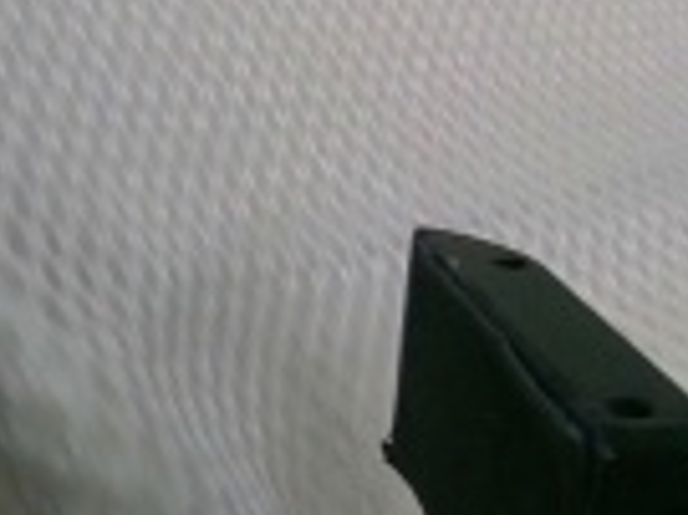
In this photo, of the spot at pixel x=425, y=456 and the spot at pixel x=354, y=135, the more distant one is the spot at pixel x=354, y=135.
Measured in 3D, the distance from the spot at pixel x=486, y=415 to the spot at pixel x=425, y=456 is 1.3 cm.
The spot at pixel x=552, y=308 lies at roughly 9.3 cm from the camera.
The distance from the camera to the spot at pixel x=364, y=492 is 14.3 cm.
Relative to the camera, the spot at pixel x=165, y=140 sits at a depth of 15.1 cm.
Comparing the spot at pixel x=374, y=155 and the spot at pixel x=486, y=415, the more distant object is the spot at pixel x=374, y=155.
Measured in 3D, the distance from the spot at pixel x=552, y=308 to the spot at pixel x=364, y=492 is 5.8 cm.
